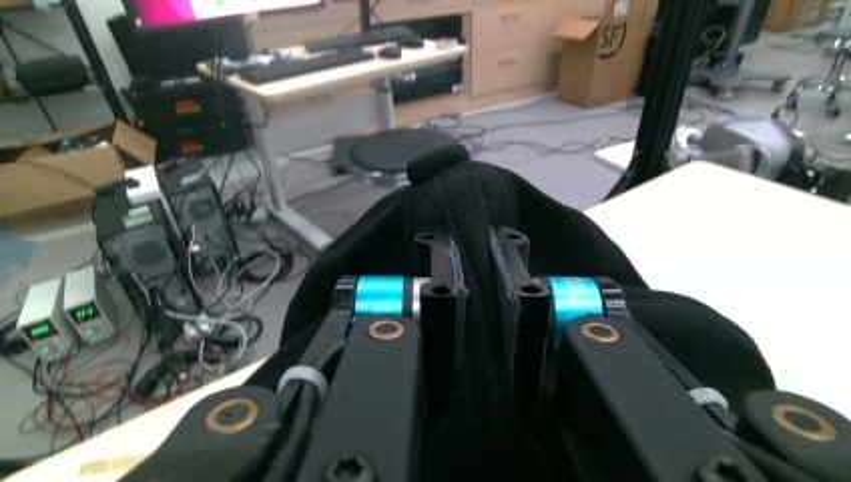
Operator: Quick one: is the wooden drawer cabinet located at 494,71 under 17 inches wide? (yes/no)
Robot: yes
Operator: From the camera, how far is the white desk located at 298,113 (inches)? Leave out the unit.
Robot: 69.0
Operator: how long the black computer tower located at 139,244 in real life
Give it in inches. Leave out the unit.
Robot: 16.6
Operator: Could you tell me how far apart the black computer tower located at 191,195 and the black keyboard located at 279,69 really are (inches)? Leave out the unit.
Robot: 19.5
